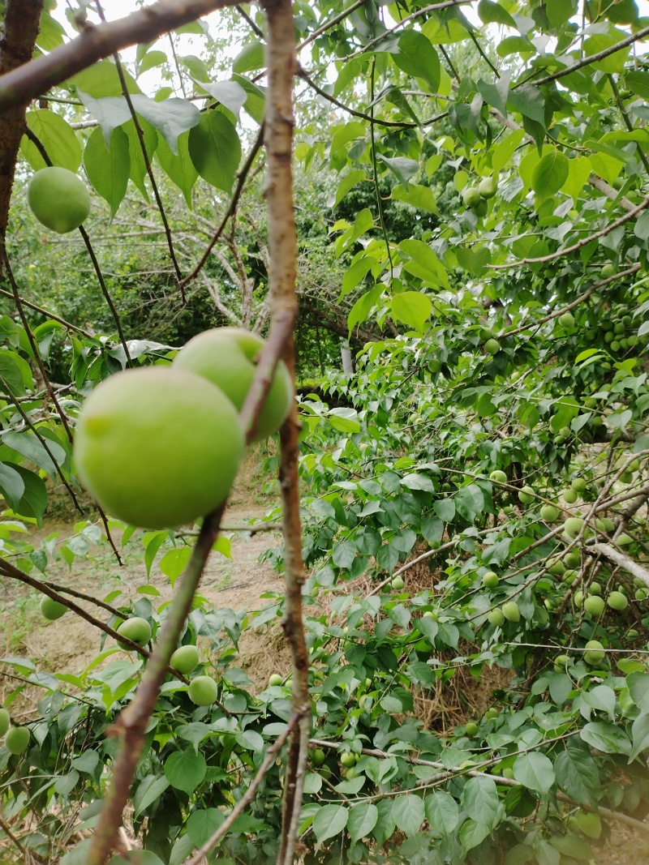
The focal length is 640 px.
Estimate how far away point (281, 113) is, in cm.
19.8
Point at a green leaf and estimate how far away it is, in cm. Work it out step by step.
Pixel: (108, 166)
Endpoints: (99, 127), (113, 216)
Apparent size = sqrt((113 - 99)**2 + (216 - 127)**2) = 90 px
Actual size ~ 5.5 cm
Depth = focal length * actual size / apparent size = 640 * 5.5 / 90 = 39.1 cm
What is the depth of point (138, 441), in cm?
17.8
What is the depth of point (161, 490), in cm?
17.6
